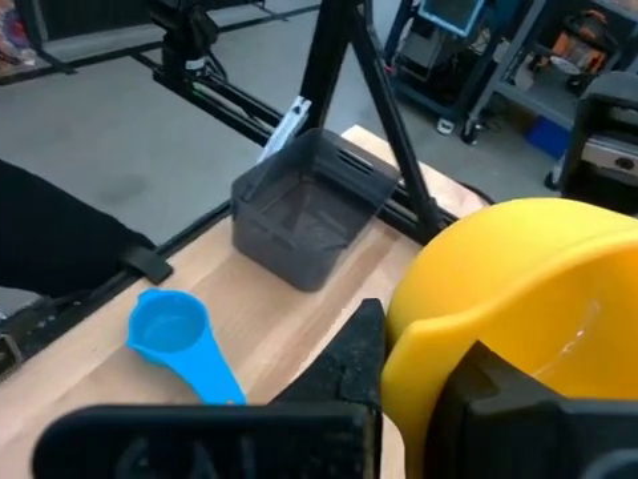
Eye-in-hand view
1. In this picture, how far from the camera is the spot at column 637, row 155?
0.167 meters.
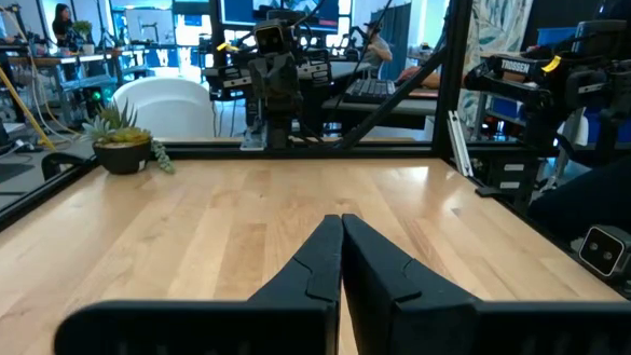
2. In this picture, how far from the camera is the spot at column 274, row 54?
0.574 meters.
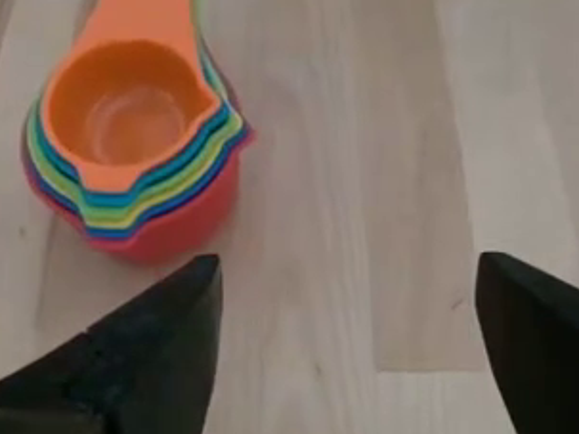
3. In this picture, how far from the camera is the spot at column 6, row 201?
0.286 meters.
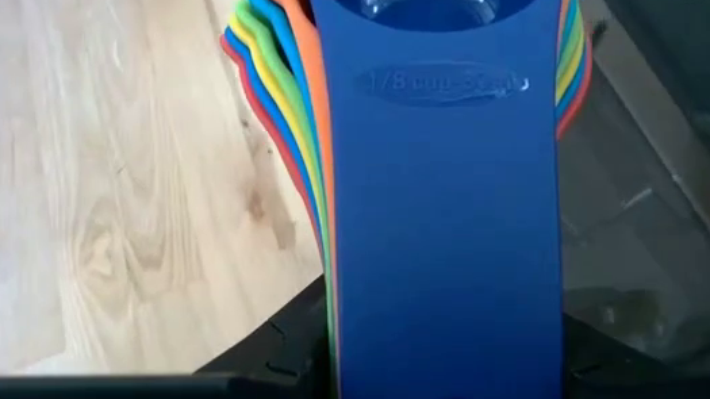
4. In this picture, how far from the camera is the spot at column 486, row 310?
0.063 meters.
